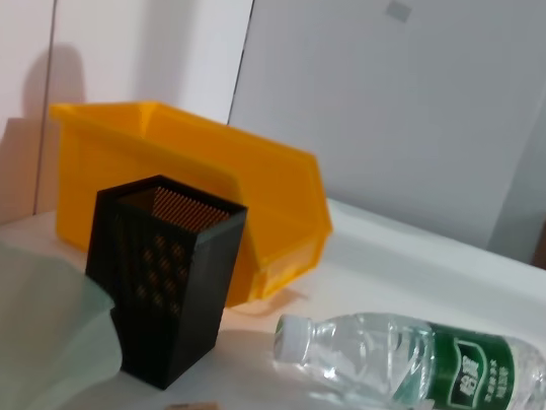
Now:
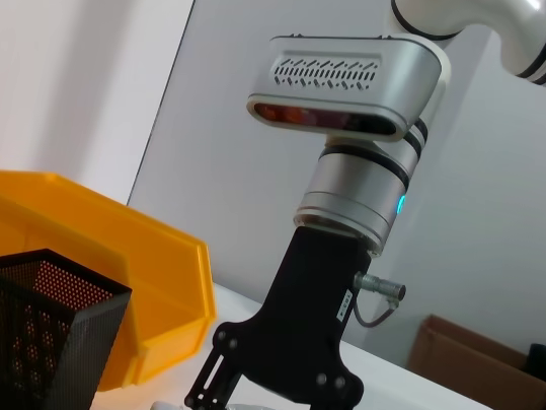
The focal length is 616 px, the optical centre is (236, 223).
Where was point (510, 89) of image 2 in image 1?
out of view
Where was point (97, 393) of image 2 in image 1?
[225, 309]
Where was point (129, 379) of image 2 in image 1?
[253, 294]
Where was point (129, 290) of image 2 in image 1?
[244, 209]
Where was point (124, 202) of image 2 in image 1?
[225, 122]
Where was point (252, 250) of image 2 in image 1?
[361, 158]
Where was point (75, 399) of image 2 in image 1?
[206, 316]
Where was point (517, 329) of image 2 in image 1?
out of view
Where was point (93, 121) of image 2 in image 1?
[187, 43]
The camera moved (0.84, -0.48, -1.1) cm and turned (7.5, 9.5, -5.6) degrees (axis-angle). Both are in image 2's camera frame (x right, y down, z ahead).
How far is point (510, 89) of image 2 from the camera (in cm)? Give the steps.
In image 1: out of view, so can't triangulate
Depth by eye: about 255.1 cm
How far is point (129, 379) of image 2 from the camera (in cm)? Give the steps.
In image 1: (253, 294)
Lens distortion: small
Without the rotation = (253, 294) rotated by (-7.5, -9.5, 5.6) degrees = (138, 375)
Disparity in x = 138 - 129 = 9 px, too small to triangulate
Depth by eye: about 45.2 cm
